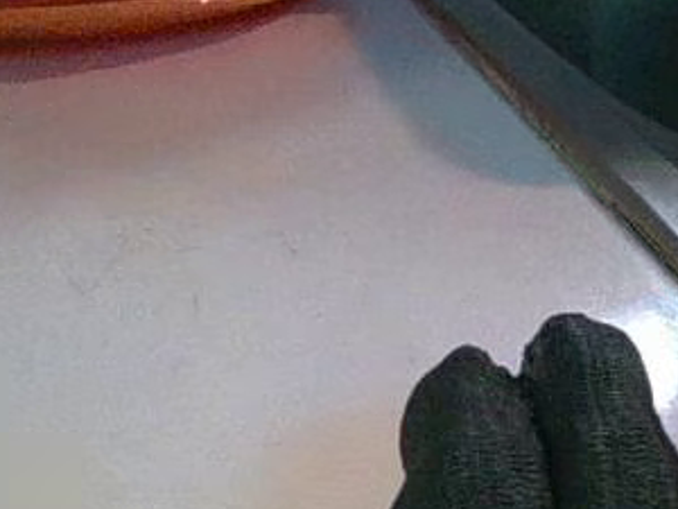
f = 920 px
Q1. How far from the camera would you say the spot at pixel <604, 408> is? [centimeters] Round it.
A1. 8 cm.

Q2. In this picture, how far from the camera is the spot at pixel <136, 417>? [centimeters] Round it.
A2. 16 cm.

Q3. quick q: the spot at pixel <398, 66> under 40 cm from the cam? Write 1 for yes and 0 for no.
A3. 1

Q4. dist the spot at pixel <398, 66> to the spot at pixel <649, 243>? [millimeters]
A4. 129 mm.

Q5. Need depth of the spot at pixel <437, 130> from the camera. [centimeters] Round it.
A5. 26 cm.

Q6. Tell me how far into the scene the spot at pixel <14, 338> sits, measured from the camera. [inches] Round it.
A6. 7 in.

